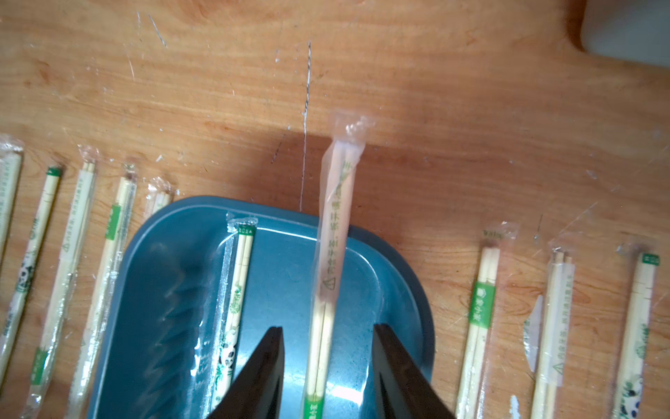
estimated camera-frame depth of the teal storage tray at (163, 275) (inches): 6
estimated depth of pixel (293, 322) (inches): 7
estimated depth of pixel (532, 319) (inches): 6
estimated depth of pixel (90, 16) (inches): 9
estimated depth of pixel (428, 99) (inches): 7
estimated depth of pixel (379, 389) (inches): 3
